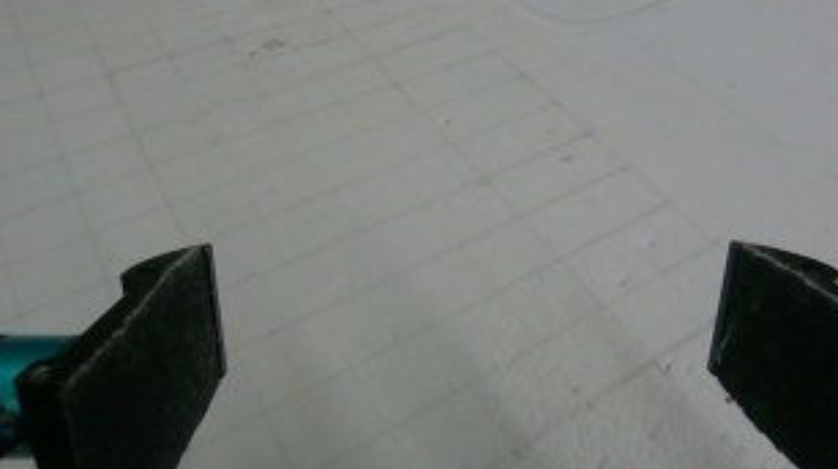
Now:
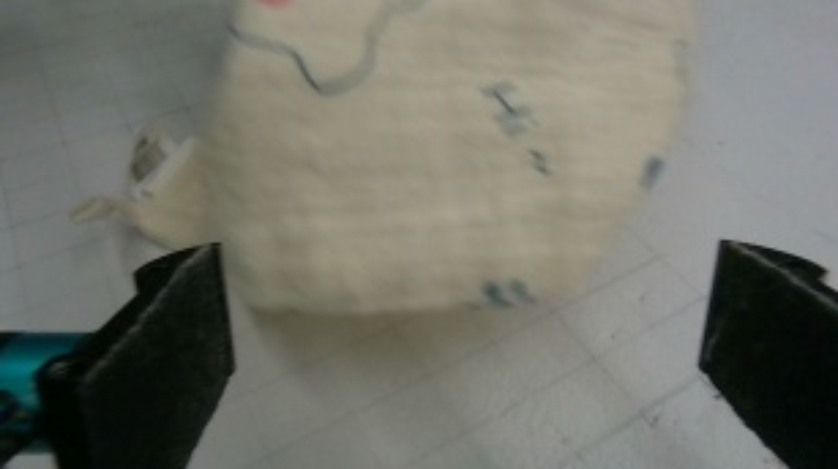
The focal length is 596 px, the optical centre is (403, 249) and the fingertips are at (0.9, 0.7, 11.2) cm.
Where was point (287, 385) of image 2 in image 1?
[284, 339]
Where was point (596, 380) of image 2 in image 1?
[606, 328]
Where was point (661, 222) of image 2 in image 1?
[672, 167]
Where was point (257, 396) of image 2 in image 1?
[253, 350]
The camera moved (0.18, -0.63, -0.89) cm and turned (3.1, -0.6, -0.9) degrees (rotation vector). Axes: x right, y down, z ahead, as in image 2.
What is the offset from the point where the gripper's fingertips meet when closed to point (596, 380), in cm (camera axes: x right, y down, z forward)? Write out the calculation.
In image 1: (606, 328)
Lens distortion: small
Without the rotation = (606, 328) rotated by (-3.1, 0.6, 0.9) degrees = (613, 365)
Shift in x = 613 - 596 = 17 px
Pixels from centre = 613 - 403 = 210 px
Depth = (focal length * move right - pixels from centre * move ahead) / shift = (596 * 0.18 - 210 * (-0.89)) / 17 = (107.28 - (-186.9)) / 17 = 294.18 / 17 = 17.3 cm
Right of the camera = (x - centre x) * depth / focal length = (596 - 403) * 17.3 / 596 = 5.6 cm
Down from the camera = (y - centre y) * depth / focal length = (380 - 249) * 17.3 / 596 = 3.8 cm
Offset = (right, down, depth) - fingertips = (5.6, 3.8, 17.3) - (0.9, 0.7, 11.2) = (4.7, 3.1, 6.1) cm
Would closing now pinch that exact spot? no
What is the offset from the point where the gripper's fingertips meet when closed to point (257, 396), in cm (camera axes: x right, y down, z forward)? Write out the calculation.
In image 1: (253, 350)
Lens distortion: small
Without the rotation = (253, 350) rotated by (-3.1, 0.6, 0.9) degrees = (256, 381)
Shift in y = 381 - 396 = -15 px
Pixels from centre = 381 - 249 = 132 px
Depth = (focal length * move down - pixels from centre * move ahead) / shift = (596 * (-0.63) - 132 * (-0.89)) / (-15) = (-375.48 - (-117.48)) / (-15) = -258 / (-15) = 17.2 cm
Right of the camera = (x - centre x) * depth / focal length = (257 - 403) * 17.2 / 596 = -4.2 cm
Down from the camera = (y - centre y) * depth / focal length = (396 - 249) * 17.2 / 596 = 4.2 cm
Offset = (right, down, depth) - fingertips = (-4.2, 4.2, 17.2) - (0.9, 0.7, 11.2) = (-5.1, 3.5, 6.0) cm
Would closing now pinch that exact spot? no
